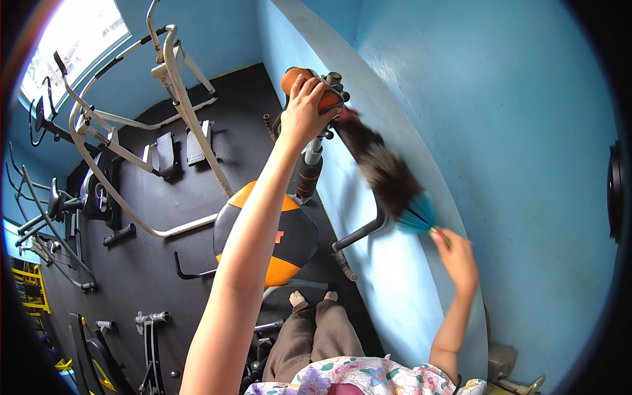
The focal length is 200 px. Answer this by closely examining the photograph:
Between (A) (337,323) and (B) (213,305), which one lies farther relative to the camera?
(A) (337,323)

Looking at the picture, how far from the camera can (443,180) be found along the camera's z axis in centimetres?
43.5

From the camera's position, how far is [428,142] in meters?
1.50

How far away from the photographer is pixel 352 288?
118.5cm

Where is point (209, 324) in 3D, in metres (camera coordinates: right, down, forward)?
(-0.108, 0.136, 0.154)

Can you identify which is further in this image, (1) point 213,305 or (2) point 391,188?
(2) point 391,188

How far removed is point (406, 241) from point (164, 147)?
5.613 ft

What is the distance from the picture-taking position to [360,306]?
1160 mm

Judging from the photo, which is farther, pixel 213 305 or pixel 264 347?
pixel 264 347

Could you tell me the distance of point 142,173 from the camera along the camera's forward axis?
1329mm

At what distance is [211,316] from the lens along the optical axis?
0.16 metres

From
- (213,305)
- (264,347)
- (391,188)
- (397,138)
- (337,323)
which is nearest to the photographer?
(213,305)

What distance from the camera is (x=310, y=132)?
289mm

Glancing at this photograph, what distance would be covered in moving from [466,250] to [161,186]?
1.81 meters

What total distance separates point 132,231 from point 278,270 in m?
1.45

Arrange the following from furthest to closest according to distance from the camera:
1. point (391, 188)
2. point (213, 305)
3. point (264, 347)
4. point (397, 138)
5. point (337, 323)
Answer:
point (264, 347), point (337, 323), point (397, 138), point (391, 188), point (213, 305)

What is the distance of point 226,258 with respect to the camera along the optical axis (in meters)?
0.20

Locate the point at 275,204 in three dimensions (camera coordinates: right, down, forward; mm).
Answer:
(-47, 15, 242)

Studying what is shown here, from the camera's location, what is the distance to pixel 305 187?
0.72 metres

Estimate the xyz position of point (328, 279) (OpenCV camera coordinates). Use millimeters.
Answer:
(85, 538, 1166)

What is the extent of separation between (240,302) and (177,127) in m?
1.85

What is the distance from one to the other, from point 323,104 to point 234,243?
25.3cm

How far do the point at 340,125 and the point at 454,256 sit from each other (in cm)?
36.0
